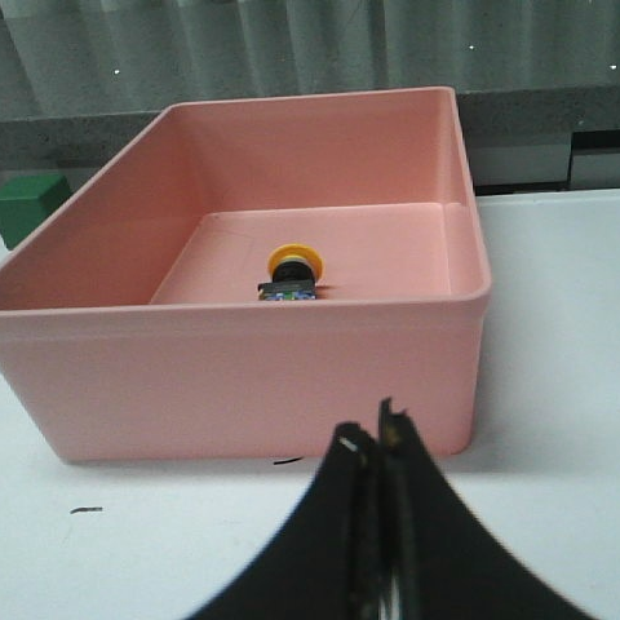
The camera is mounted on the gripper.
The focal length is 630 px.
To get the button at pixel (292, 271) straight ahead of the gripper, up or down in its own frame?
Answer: Down
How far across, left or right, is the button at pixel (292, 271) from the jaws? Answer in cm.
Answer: Left: 5.3 centimeters
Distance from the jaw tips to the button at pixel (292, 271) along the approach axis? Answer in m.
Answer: 0.303 meters
